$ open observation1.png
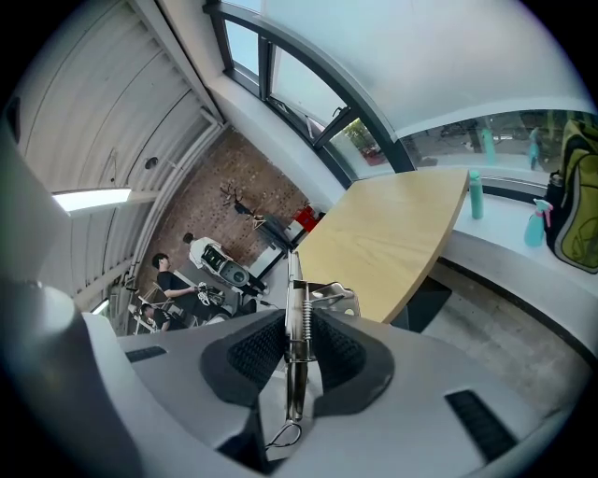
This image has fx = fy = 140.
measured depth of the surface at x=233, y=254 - 2.8 meters.
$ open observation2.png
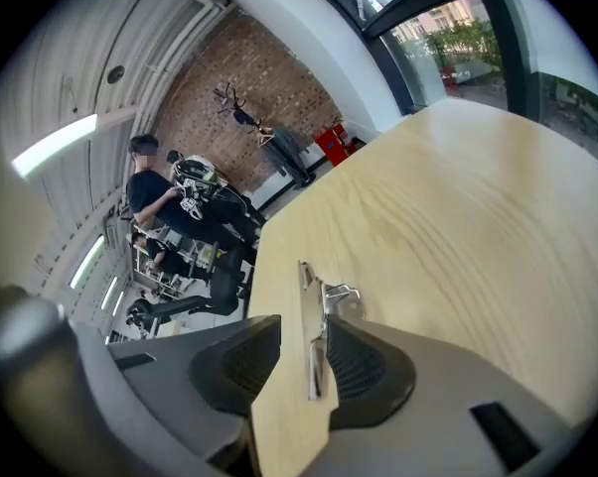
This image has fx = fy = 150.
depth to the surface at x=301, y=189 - 2.3 meters.
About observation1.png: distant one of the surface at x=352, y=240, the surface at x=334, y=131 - The surface at x=334, y=131.
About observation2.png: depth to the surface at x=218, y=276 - 1.3 meters.
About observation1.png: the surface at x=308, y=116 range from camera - 1.3 meters.
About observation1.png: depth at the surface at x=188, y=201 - 2.3 meters.
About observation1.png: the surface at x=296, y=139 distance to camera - 1.5 meters.
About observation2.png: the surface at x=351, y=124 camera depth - 1.7 meters.
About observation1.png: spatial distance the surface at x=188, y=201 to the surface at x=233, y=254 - 1.4 meters.
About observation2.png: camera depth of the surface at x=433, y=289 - 0.1 meters.
